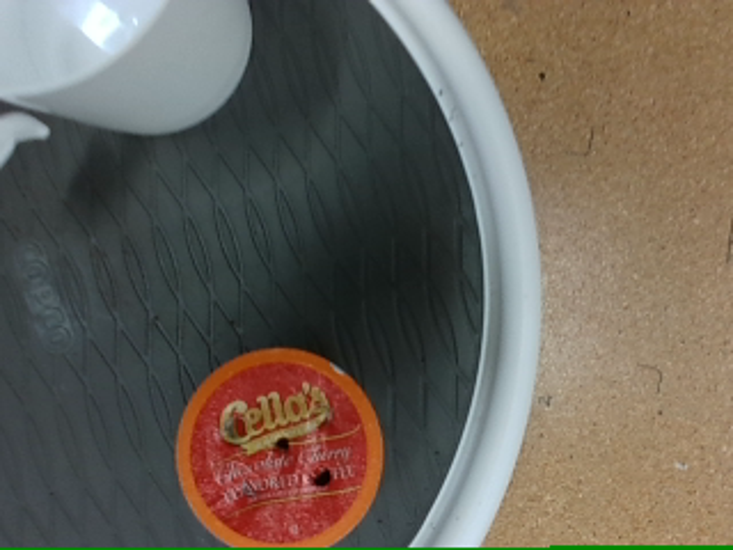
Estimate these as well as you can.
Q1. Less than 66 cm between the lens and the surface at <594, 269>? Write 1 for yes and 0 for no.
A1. 1

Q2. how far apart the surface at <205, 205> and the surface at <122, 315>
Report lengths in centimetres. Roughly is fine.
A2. 4

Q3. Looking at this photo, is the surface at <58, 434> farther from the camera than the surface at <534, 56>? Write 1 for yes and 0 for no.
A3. 0

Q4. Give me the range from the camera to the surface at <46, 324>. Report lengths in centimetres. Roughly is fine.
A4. 22

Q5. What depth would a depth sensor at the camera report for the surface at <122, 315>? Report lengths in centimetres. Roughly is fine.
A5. 22

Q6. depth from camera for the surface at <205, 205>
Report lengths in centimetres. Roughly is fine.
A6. 22

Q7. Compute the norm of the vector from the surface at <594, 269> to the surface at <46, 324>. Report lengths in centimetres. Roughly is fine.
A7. 28

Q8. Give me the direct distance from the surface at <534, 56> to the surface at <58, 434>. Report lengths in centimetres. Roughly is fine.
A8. 30

